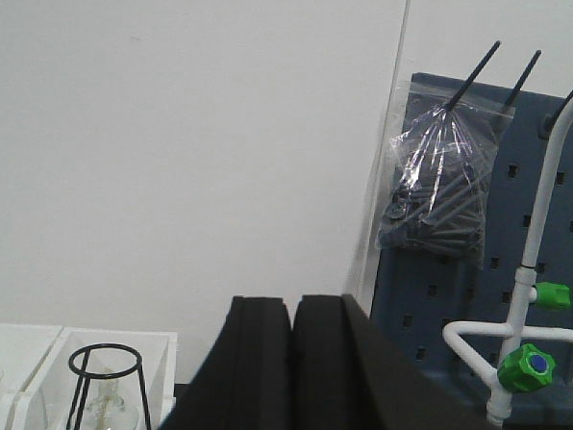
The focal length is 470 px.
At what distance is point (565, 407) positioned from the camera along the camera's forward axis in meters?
0.79

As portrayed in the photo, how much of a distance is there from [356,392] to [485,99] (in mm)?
760

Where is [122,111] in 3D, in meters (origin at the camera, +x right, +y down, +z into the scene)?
(-0.240, -0.153, 0.699)

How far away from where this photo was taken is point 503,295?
829 mm

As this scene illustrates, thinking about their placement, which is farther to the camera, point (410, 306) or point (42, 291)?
point (410, 306)

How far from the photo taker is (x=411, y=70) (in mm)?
754

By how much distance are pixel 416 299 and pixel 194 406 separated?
0.77m

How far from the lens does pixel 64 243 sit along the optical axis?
71.8 cm

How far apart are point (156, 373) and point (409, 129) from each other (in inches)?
20.68

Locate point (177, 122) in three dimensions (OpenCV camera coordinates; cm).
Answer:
(-16.4, -13.9, 71.4)

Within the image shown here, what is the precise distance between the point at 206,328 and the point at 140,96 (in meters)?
0.38

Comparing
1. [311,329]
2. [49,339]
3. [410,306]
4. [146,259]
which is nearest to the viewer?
[311,329]

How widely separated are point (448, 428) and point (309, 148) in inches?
27.69

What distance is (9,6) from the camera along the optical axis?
25.60 inches

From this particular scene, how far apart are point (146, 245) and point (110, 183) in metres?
0.11

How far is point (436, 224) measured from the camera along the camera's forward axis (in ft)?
2.34

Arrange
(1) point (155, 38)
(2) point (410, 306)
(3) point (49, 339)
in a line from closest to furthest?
(3) point (49, 339) → (1) point (155, 38) → (2) point (410, 306)

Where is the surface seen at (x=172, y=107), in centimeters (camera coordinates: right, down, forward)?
(-17.0, -16.1, 70.9)

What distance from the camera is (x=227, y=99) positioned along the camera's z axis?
720 mm

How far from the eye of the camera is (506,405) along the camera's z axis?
526 mm

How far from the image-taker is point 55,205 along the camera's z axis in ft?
2.32

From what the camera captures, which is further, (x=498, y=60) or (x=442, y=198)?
(x=498, y=60)

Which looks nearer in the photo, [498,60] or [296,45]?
[296,45]
